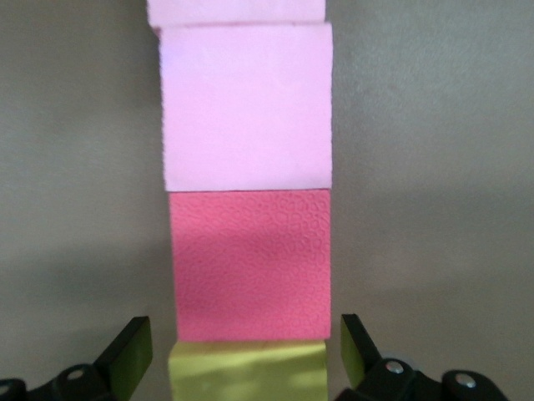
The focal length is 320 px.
whats the distance to the red matte foam cube at pixel (x=254, y=264) from the gripper fingers
Report lengths in centimetres. Tell me briefly.
5 cm from the fingertips.
whats the distance to the pink matte foam cube at pixel (x=247, y=106) from the gripper fingers
Report lengths in centimetres. Tell me briefly.
11 cm from the fingertips.
whats the distance to the yellow matte foam cube at pixel (x=247, y=370) from the gripper fingers
Report lengths in centimetres. Tell me briefly.
4 cm from the fingertips.
